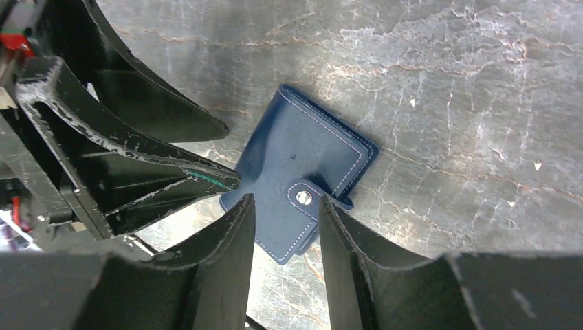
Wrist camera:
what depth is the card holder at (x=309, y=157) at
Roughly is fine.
approx. 192 mm
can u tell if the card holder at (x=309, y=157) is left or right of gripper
right
